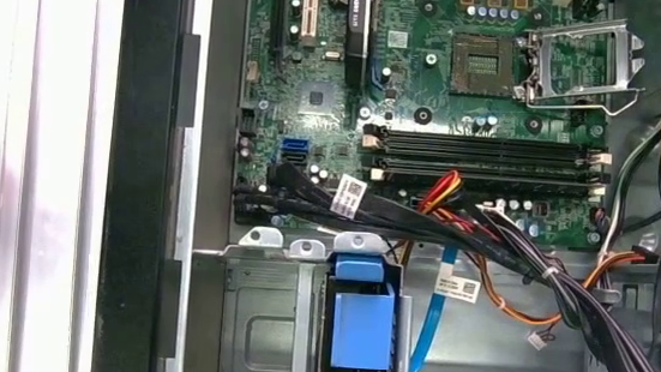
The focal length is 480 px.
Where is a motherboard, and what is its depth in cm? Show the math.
Pixel: (455, 67)
Opposite edges: (242, 88), (597, 98)
Span in the image = sqrt((597 - 242)^2 + (98 - 88)^2) = 355 px
Real span: about 23.2 cm
Distance = focal length * real span / span in the image = 480 * 23.2 / 355 = 31.4 cm
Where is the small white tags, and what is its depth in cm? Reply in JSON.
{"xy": [349, 197], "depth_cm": 23.6}
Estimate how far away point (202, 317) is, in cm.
25.7
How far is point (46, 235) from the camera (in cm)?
32.0
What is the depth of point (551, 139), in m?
0.316
